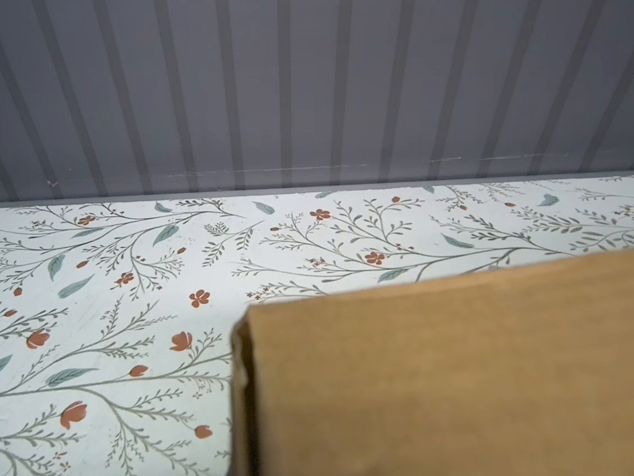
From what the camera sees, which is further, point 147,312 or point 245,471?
point 147,312

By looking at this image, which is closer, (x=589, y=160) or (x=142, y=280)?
(x=142, y=280)

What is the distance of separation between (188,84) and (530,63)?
34.0 cm

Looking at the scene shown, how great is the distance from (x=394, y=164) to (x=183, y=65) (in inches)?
9.88

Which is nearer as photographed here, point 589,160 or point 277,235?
point 277,235

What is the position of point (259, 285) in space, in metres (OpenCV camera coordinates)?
(-0.048, 0.035, 0.292)

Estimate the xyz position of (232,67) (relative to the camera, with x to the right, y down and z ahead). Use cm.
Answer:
(-8.7, -15.9, 37.4)

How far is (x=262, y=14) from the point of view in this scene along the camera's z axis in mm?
352

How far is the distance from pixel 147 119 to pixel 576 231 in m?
0.420

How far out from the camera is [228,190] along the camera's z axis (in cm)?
44.7

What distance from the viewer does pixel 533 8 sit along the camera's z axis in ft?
1.251

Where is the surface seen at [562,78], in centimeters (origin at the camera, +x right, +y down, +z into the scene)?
(23.9, -14.7, 42.1)

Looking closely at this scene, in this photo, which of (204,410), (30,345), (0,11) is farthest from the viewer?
(0,11)

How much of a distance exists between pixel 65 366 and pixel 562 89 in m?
0.507

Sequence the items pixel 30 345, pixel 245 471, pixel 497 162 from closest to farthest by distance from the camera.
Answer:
1. pixel 245 471
2. pixel 30 345
3. pixel 497 162

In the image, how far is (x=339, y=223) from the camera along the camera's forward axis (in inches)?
14.19

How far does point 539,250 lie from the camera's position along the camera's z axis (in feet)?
1.113

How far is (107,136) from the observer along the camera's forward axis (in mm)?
394

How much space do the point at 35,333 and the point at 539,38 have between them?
49.9cm

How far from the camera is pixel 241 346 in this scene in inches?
3.21

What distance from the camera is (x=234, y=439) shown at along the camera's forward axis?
0.235 ft

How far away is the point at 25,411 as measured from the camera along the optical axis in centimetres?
19.9

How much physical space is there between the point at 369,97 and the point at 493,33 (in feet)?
0.397
